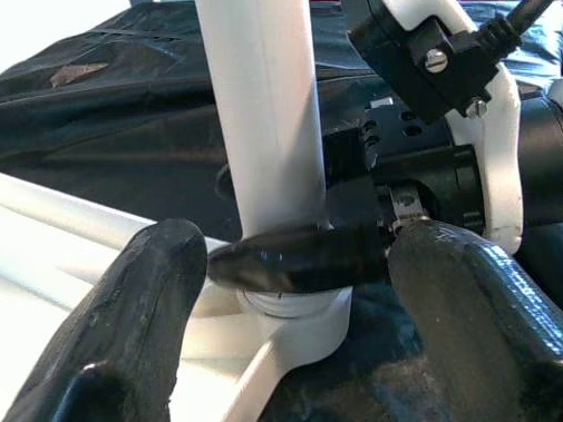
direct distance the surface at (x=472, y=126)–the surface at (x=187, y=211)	19.1 centimetres
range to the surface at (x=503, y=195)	14.4 centimetres
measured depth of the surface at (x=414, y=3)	11.9 centimetres
